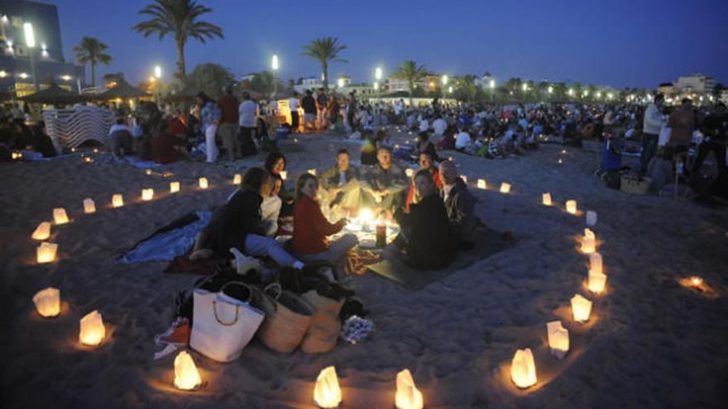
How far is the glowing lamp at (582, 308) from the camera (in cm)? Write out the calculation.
Opposite edges: (581, 295), (581, 322)
Actual size: about 24.9 cm
Size in pixels = 322 - 295 = 27 px
Focal length: about 420 px
Depth = focal length * actual size / size in pixels = 420 * 24.9 / 27 = 387.3 cm
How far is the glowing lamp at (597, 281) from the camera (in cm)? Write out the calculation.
Opposite edges: (596, 270), (596, 294)
Actual size: about 24.9 cm
Size in pixels = 294 - 270 = 24 px
Depth = focal length * actual size / size in pixels = 420 * 24.9 / 24 = 435.8 cm
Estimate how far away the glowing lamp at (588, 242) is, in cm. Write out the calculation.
Opposite edges: (588, 228), (587, 253)
Actual size: about 33.2 cm
Size in pixels = sqrt((588 - 587)^2 + (253 - 228)^2) = 25 px
Depth = focal length * actual size / size in pixels = 420 * 33.2 / 25 = 557.8 cm
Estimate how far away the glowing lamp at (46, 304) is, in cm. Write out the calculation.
Opposite edges: (47, 287), (47, 317)
Actual size: about 27.2 cm
Size in pixels = 317 - 287 = 30 px
Depth = focal length * actual size / size in pixels = 420 * 27.2 / 30 = 380.8 cm
